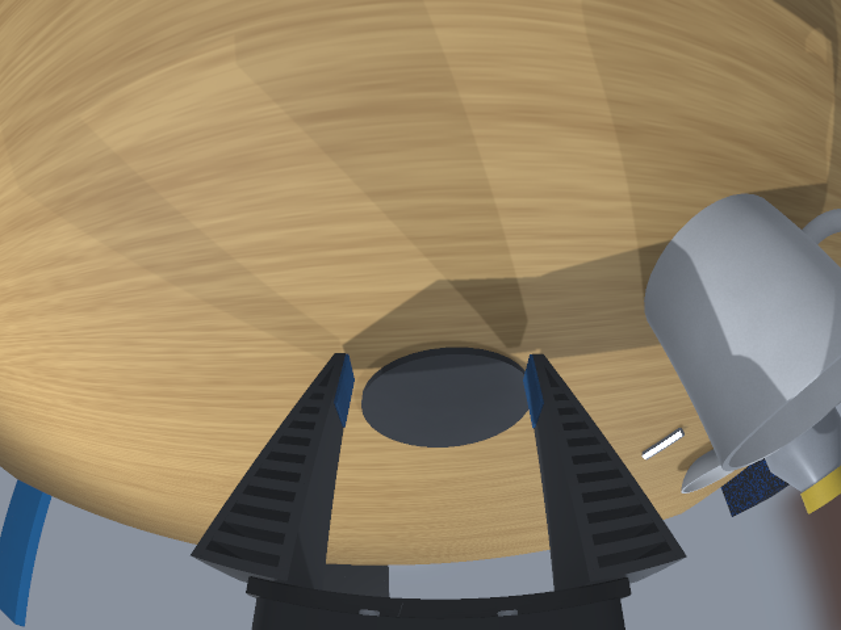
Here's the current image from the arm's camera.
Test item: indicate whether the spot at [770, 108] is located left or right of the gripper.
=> right
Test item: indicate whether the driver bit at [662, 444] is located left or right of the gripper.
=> right
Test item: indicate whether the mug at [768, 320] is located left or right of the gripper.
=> right
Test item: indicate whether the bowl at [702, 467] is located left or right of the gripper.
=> right
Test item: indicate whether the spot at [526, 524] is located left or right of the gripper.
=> right
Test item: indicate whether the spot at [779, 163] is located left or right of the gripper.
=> right
